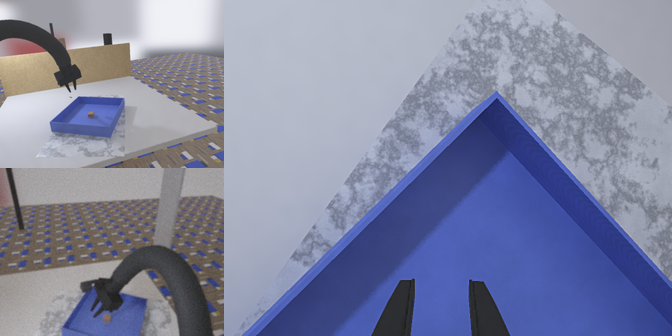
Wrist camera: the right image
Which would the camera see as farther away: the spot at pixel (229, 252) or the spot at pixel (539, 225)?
the spot at pixel (539, 225)
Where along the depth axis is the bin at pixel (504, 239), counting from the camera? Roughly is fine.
approx. 13 in
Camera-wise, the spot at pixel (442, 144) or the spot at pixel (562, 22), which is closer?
the spot at pixel (442, 144)
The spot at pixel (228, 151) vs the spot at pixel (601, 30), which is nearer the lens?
the spot at pixel (228, 151)
